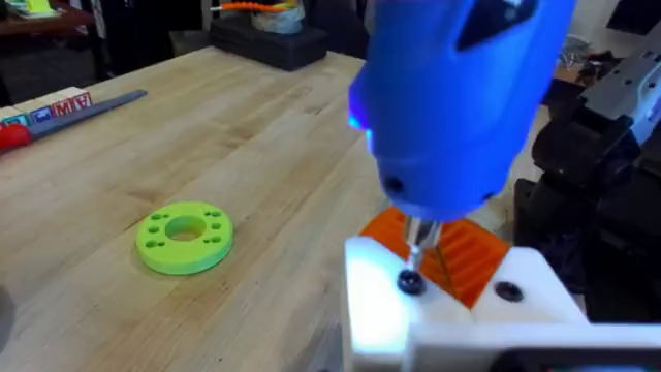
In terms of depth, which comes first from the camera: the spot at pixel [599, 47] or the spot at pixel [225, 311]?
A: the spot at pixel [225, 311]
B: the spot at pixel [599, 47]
A
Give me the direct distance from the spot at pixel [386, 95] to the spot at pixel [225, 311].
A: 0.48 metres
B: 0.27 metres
B
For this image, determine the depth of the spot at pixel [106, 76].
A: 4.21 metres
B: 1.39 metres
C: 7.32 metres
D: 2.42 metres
D
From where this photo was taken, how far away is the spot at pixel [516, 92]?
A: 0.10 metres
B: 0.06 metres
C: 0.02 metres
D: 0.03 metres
A
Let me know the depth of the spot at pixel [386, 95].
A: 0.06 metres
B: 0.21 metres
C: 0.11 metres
C
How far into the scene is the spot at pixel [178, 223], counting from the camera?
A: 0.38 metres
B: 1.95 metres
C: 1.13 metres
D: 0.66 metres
A
